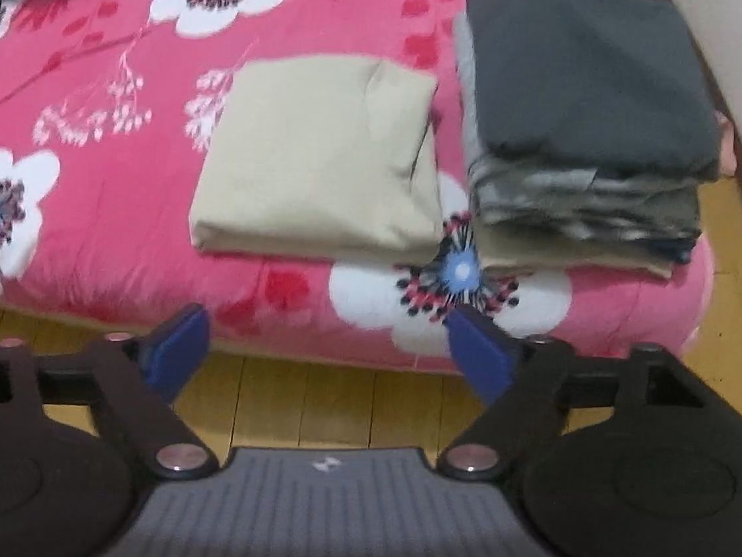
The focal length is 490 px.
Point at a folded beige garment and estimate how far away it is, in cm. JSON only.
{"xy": [324, 162], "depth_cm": 48.3}
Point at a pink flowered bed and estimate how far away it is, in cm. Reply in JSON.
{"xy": [88, 102], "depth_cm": 63.9}
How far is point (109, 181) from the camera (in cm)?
55.8
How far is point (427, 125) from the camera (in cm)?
50.2
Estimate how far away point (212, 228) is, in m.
0.470
